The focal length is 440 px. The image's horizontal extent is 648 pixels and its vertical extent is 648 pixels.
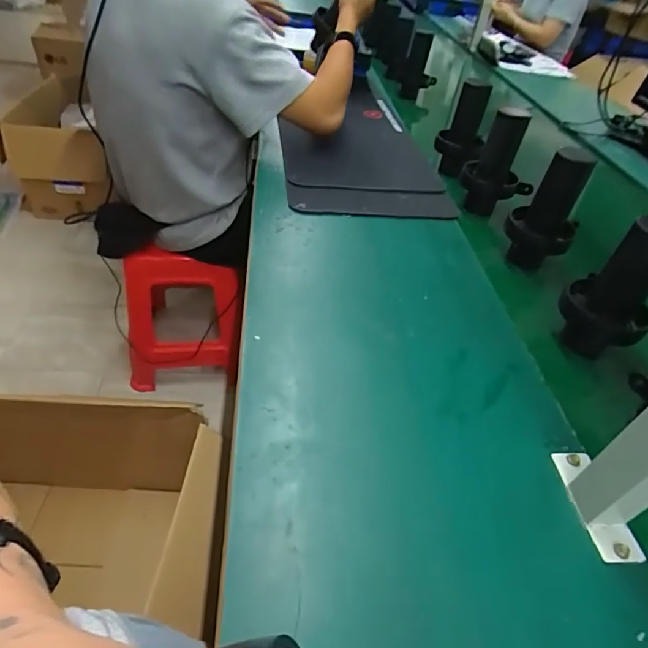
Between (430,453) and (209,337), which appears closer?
(430,453)

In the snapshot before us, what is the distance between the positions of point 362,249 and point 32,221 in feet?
5.658

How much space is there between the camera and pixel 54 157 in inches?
64.64

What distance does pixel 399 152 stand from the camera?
964mm

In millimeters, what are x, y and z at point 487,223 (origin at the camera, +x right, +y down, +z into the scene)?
(308, -189, 832)

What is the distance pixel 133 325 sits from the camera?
47.66 inches

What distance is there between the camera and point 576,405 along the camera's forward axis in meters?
0.594

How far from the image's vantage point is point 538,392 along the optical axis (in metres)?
0.492

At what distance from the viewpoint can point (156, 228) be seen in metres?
1.029

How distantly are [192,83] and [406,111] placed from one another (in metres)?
0.719

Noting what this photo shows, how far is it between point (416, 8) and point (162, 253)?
2205 millimetres

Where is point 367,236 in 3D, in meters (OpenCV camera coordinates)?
(0.068, -0.138, 0.695)

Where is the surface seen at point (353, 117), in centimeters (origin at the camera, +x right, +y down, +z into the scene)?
(6.9, -47.7, 102.6)

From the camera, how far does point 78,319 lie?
149.7 cm

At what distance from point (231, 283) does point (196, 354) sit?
25.5 centimetres

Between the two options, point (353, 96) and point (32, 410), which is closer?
point (32, 410)

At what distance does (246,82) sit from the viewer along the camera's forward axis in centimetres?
76.8

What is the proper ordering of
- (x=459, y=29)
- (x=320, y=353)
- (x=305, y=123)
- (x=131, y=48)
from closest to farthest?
(x=320, y=353) < (x=131, y=48) < (x=305, y=123) < (x=459, y=29)

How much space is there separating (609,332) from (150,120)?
0.792m

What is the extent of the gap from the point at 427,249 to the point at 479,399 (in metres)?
0.273

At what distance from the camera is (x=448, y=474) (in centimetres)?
41.9

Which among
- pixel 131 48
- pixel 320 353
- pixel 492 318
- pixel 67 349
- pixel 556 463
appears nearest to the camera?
pixel 556 463
